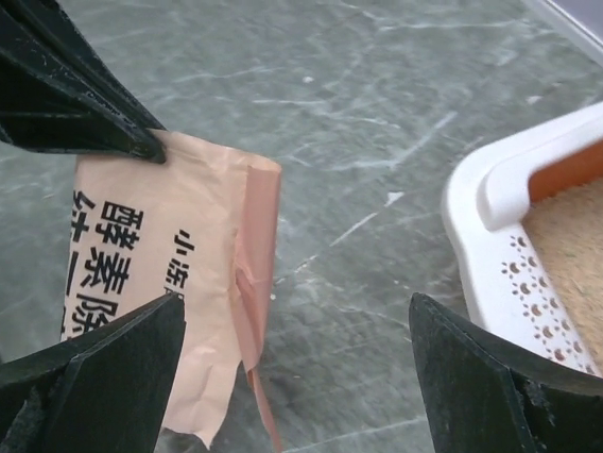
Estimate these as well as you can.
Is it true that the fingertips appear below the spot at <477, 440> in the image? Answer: no
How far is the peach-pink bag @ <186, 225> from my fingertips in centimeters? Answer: ~10.2cm
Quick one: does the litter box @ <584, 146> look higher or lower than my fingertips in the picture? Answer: higher
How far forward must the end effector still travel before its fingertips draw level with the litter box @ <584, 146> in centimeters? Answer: ~16.2cm
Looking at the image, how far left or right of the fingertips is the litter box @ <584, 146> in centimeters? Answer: 19.5cm to the right
